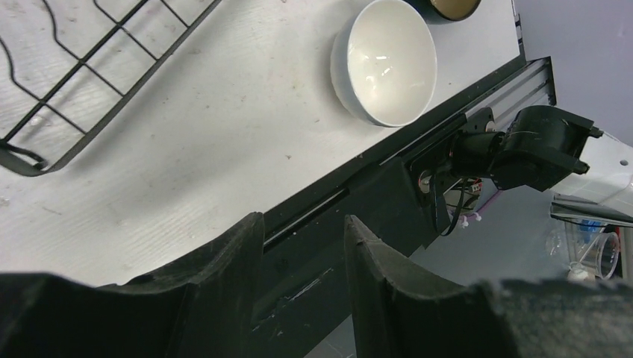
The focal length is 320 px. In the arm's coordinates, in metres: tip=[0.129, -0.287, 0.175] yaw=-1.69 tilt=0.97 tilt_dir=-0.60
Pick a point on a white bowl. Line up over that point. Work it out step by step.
White bowl: at (384, 63)
Spot straight below the gripper: (206, 191)
Offset right in the image ≈ 0.189 m
Offset up in the image ≈ 0.136 m
Image right, in the arm's axes = (cos(yaw), sin(yaw)) = (cos(-1.69), sin(-1.69)) = (-0.119, -0.993)
Image up, in the arm's axes = (-sin(yaw), cos(yaw)) = (0.993, -0.119)
Move = offset right × image right + offset up × image up = 0.189 × (-0.119, -0.993) + 0.136 × (0.993, -0.119) = (0.113, -0.204) m
Target = tip + move = (0.129, -0.287) + (0.113, -0.204) = (0.242, -0.491) m
Length of the move = √(0.113² + (-0.204)²) = 0.233 m
Already lined up (within 0.02 m)? 0.233 ≥ 0.02, so no
